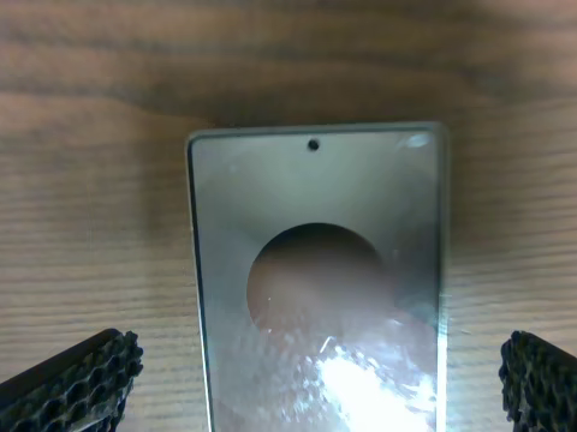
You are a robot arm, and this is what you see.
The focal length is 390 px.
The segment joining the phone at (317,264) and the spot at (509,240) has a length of 65 millimetres.
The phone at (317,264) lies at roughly 115 millimetres from the camera.
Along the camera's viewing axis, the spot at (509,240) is 123 millimetres out.
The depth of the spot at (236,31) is 121 millimetres.
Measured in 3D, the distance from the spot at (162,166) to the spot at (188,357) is 66 millimetres.
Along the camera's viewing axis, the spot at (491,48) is 115 millimetres out.
